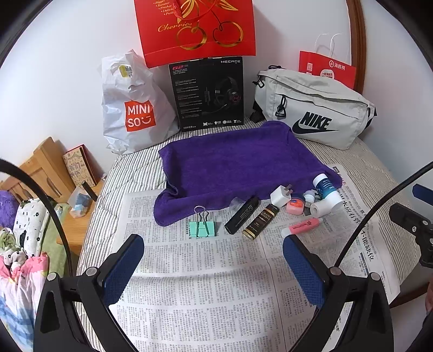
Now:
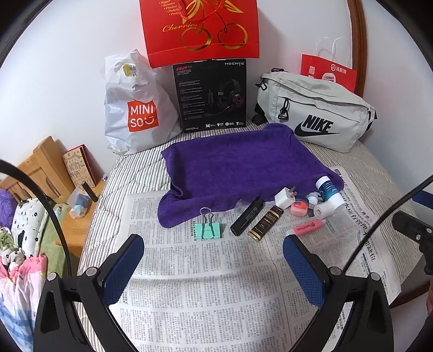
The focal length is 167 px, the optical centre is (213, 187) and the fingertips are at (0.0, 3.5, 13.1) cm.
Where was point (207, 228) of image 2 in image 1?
[202, 226]
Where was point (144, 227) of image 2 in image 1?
[141, 226]
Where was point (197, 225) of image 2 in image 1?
[192, 224]
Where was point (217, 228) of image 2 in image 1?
[211, 226]
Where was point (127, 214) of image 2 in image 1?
[125, 213]
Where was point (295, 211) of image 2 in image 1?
[291, 209]
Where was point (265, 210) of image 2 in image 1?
[261, 208]
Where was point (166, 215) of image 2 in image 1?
[161, 214]
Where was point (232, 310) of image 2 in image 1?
[225, 309]
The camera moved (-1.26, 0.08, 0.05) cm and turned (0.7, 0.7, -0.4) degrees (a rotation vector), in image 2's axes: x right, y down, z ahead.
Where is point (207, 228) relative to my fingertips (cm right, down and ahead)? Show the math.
Same point in image 1: (202, 226)
Lens distortion: small
With the camera's turn undone = (202, 226) rotated by (-0.7, -0.7, 0.4) degrees = (200, 228)
Parallax in x = 200 − 207 = -7 px, too small to triangulate
Depth by eye ≈ 26.6 cm
Right of the camera = (x − centre x) × depth / focal length = (207 − 213) × 26.6 / 167 = -1.0 cm
Down from the camera = (y − centre y) × depth / focal length = (228 − 187) × 26.6 / 167 = 6.5 cm
Offset = (right, down, depth) − fingertips = (-1.0, 6.5, 26.6) − (0.0, 3.5, 13.1) = (-1.0, 3.0, 13.5) cm
Is that point where the fingertips would close? no
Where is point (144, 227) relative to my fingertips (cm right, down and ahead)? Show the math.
Same point in image 1: (141, 226)
Lens distortion: small
With the camera's turn undone = (141, 226) rotated by (-0.7, -0.7, 0.4) degrees = (138, 228)
Parallax in x = 138 − 144 = -6 px, too small to triangulate
Depth by eye ≈ 28.8 cm
Right of the camera ≈ -13.0 cm
Down from the camera ≈ 7.5 cm
Offset = (right, down, depth) − fingertips = (-13.0, 7.5, 28.8) − (0.0, 3.5, 13.1) = (-13.0, 4.0, 15.7) cm
Is that point where the fingertips would close? no
